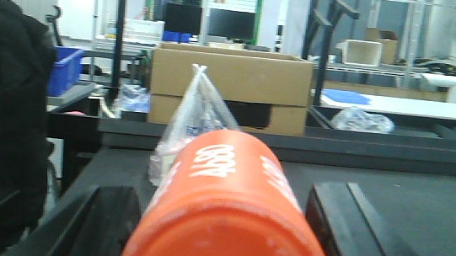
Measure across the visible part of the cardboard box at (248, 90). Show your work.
Actual span ≈ 42.1 cm
Edge pixels: (151, 82), (309, 96)
Span in the image = √((309 − 151)² + (96 − 82)²) = 159 px
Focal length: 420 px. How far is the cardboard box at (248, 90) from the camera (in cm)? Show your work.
Distance from the camera = focal length × actual span / span in the image = 420 × 42.1 / 159 = 111.2 cm
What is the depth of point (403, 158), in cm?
114.8
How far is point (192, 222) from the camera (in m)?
0.080
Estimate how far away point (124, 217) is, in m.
0.092
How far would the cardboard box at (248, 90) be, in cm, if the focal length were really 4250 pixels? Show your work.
Distance from the camera = focal length × actual span / span in the image = 4250 × 42.1 / 159 = 1125.3 cm
